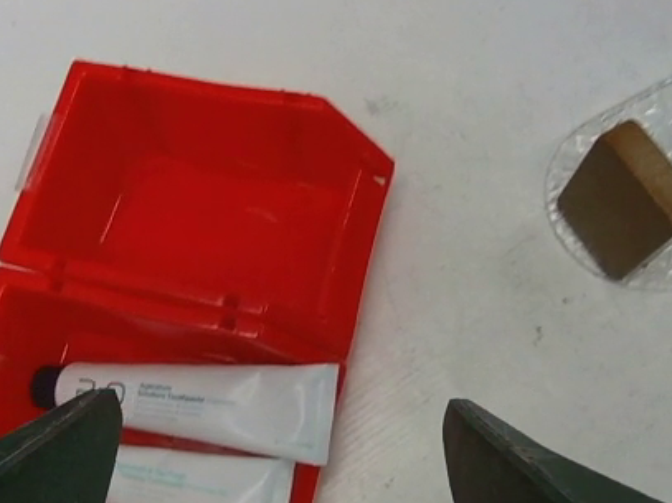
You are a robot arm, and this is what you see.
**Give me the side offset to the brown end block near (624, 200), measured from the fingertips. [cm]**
right: 16.3 centimetres

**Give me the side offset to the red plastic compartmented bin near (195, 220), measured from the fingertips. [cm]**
left: 6.3 centimetres

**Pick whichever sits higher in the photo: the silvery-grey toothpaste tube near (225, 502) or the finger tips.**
the finger tips

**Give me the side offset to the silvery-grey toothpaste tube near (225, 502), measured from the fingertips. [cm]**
left: 3.2 centimetres

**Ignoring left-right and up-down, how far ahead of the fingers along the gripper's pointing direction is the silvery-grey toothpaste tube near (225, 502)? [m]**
about 0.054 metres

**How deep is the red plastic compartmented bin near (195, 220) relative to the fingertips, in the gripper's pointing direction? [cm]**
about 22.6 centimetres

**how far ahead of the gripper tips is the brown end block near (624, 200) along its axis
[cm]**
about 17.5 centimetres

